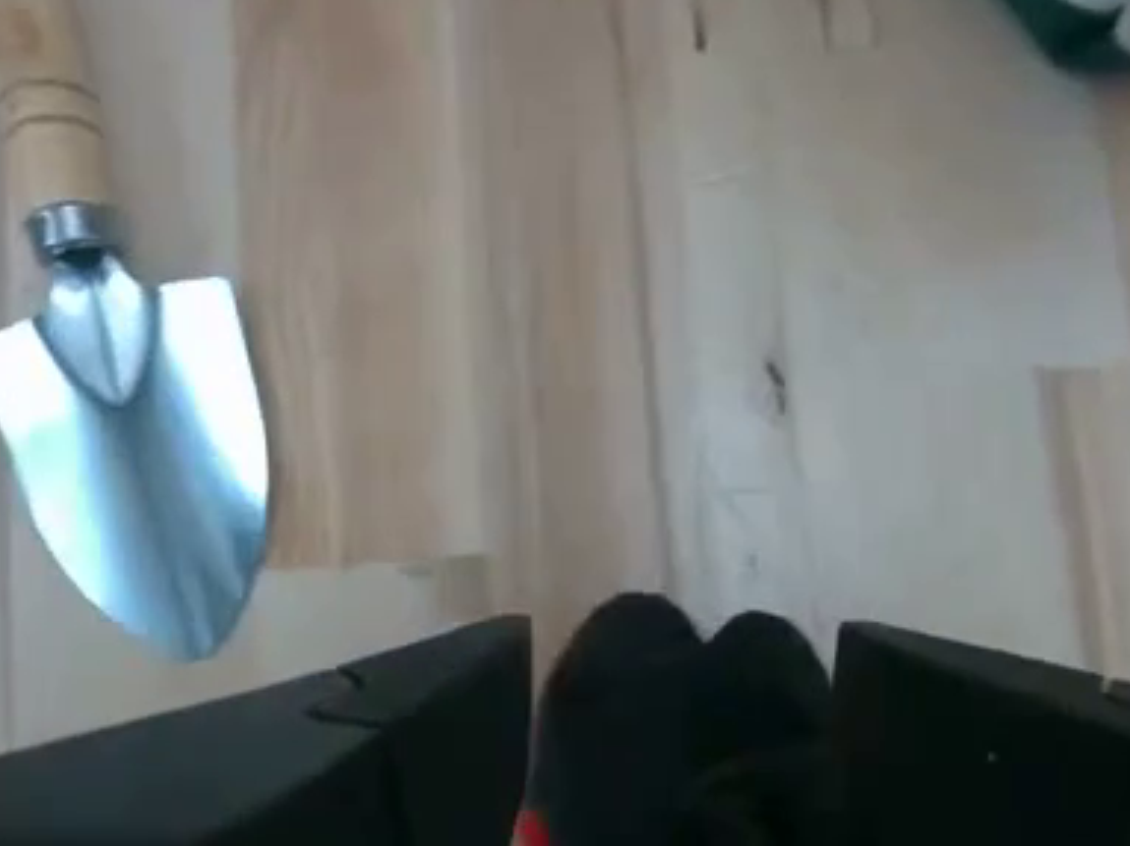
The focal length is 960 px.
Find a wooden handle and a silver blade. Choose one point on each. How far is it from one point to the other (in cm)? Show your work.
Wooden handle: pixel (48, 122), depth ≈ 17.6 cm
Silver blade: pixel (140, 473), depth ≈ 17.6 cm
Offset in the image plane ≈ 6.7 cm
Depth offset = 17.6 − 17.6 = 0.0 cm
Total distance = √(offset in the image plane² + depth offset²) = √(6.7² + 0.0²) = 6.7 cm
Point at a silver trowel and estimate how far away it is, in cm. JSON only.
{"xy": [119, 372], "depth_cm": 17.7}
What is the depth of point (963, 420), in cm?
18.9
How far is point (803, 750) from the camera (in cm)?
12.8
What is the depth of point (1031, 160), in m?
0.197
